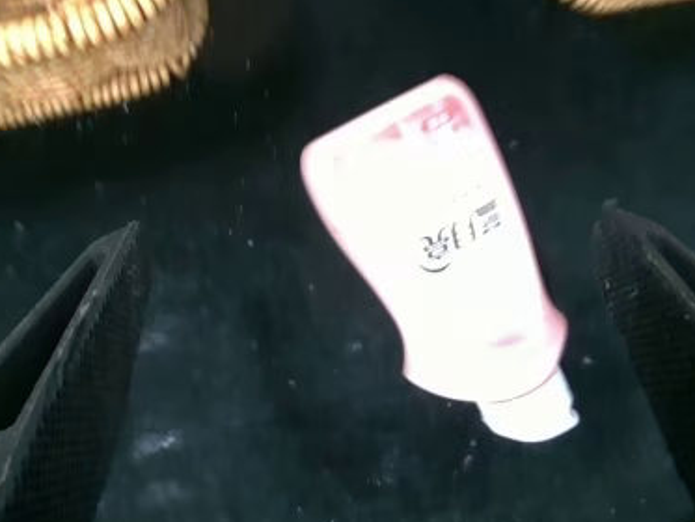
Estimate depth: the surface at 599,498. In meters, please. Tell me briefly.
The surface at 599,498 is at a depth of 0.218 m.
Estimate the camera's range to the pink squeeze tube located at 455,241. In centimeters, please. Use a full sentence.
Seen from the camera, the pink squeeze tube located at 455,241 lies at a depth of 17.5 cm.
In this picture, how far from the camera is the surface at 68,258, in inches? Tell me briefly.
The surface at 68,258 is at a depth of 7.2 in.
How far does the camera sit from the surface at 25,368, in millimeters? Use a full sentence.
Measured from the camera, the surface at 25,368 is 83 mm away.
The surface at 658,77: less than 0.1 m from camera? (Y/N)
N.
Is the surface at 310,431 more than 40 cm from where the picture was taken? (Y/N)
N.
